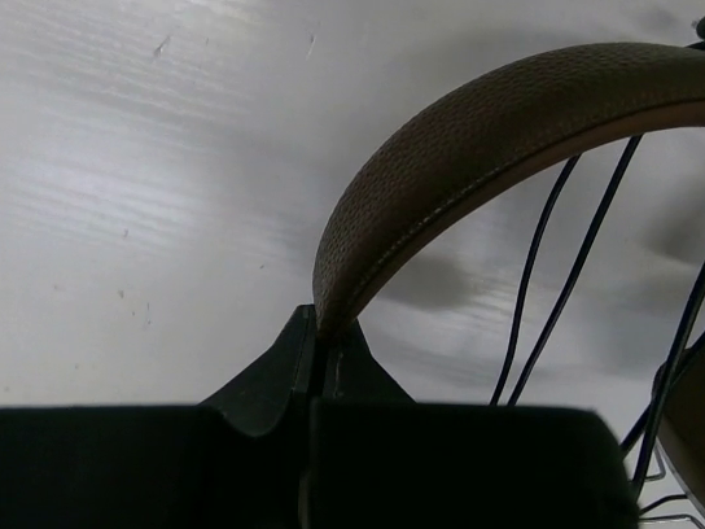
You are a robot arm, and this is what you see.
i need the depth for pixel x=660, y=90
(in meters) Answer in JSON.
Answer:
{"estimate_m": 0.095}
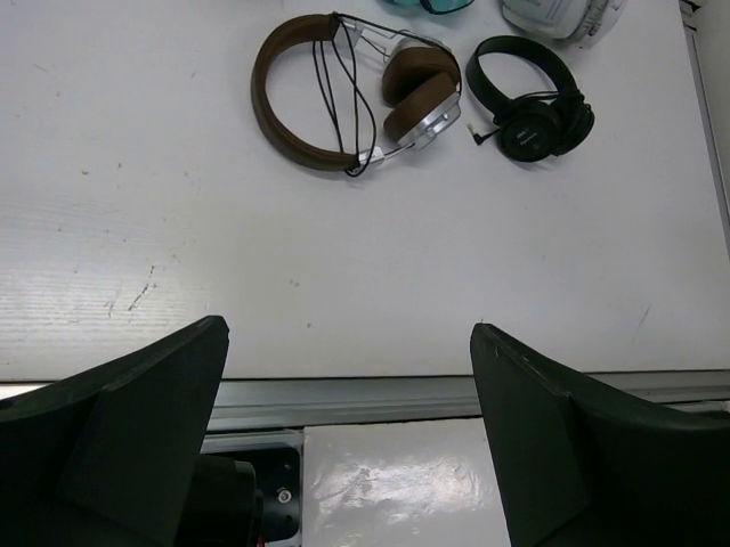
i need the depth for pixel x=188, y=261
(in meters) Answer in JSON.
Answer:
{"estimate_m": 0.372}
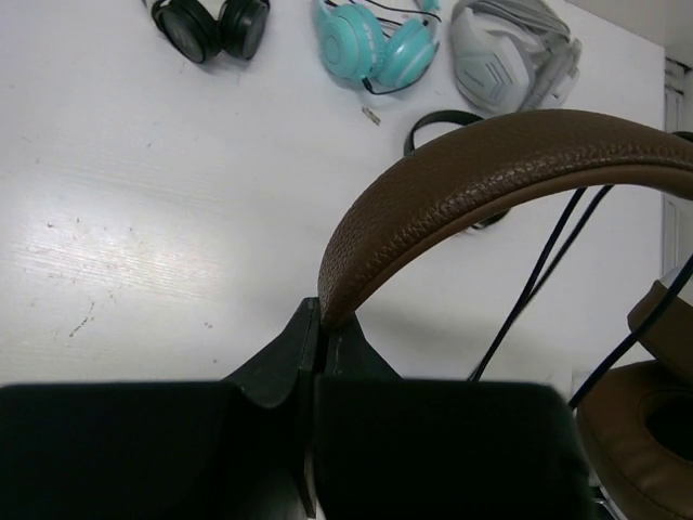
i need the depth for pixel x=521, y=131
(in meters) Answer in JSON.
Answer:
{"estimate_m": 0.098}
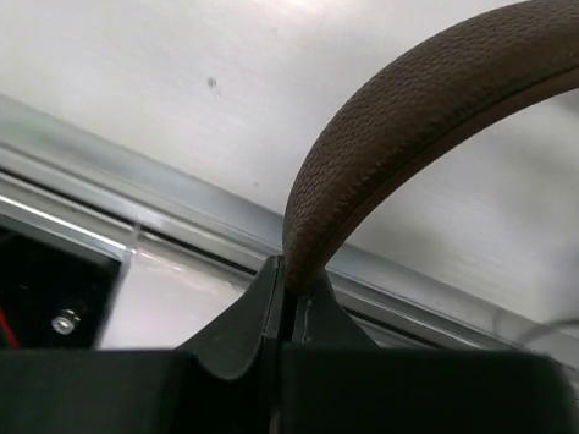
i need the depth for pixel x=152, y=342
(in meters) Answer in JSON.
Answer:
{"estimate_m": 0.261}
